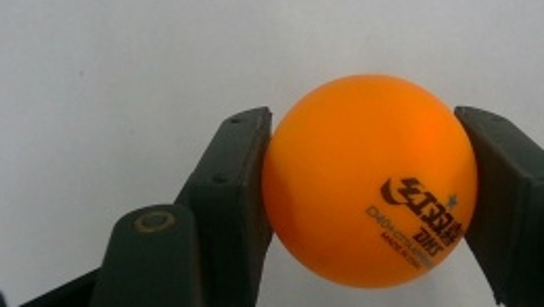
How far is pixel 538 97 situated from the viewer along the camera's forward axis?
13.9 cm

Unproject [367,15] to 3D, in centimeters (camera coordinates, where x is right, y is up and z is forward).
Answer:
(3.3, 4.7, 15.3)

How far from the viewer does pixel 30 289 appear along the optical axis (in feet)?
0.56

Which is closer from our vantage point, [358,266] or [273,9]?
[358,266]

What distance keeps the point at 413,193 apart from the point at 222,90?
0.10m

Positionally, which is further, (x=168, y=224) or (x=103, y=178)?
(x=103, y=178)

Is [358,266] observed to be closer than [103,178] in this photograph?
Yes

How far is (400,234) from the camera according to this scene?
0.08 meters

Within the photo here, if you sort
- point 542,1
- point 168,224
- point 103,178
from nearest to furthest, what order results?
point 168,224, point 542,1, point 103,178

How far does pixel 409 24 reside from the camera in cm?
15.0

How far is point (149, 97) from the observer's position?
0.17 metres

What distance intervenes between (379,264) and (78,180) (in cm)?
12.4

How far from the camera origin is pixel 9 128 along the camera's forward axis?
17.7cm

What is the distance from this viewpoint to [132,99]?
0.17m

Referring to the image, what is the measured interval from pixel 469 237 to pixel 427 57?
0.07 meters

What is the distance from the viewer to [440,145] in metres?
0.08

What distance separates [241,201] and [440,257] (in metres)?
0.04

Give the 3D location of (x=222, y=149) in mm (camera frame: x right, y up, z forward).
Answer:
(-9, 1, 92)

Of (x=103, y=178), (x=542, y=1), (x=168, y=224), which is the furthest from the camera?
(x=103, y=178)

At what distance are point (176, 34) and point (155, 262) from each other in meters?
0.12

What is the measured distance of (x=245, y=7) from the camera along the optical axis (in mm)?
162

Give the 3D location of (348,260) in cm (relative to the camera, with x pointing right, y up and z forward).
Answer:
(1.5, -2.0, 8.5)

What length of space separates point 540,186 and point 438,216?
0.02 meters
